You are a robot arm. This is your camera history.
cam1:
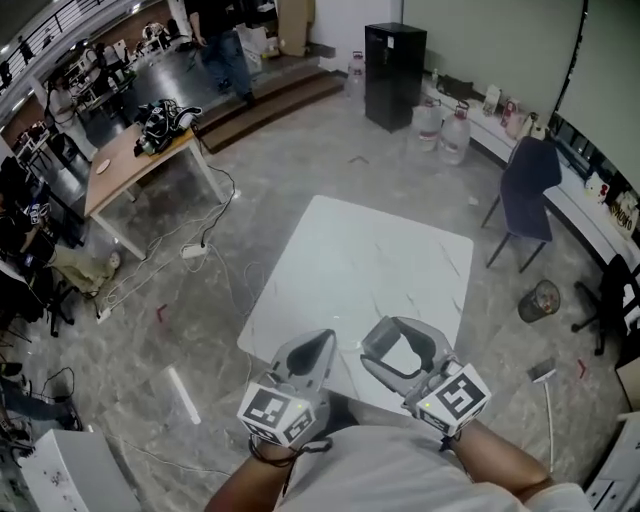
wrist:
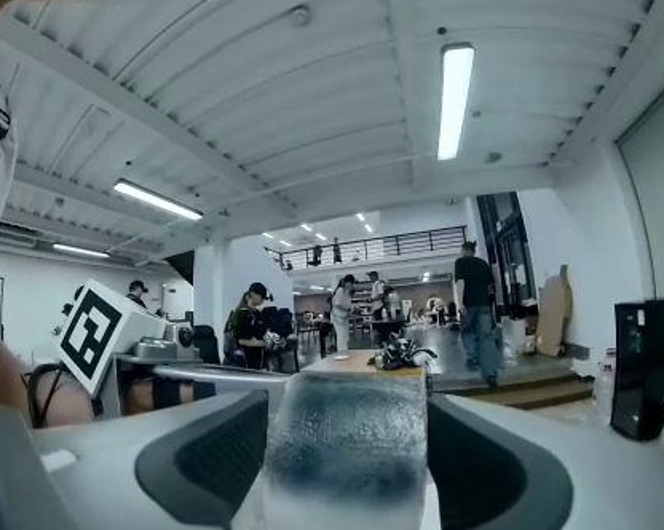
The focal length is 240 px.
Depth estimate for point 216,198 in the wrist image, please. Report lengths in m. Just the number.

3.44

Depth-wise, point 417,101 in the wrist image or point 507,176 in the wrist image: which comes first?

point 417,101 in the wrist image

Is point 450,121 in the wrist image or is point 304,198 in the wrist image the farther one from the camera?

point 304,198 in the wrist image

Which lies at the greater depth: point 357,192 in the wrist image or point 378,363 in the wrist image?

point 357,192 in the wrist image

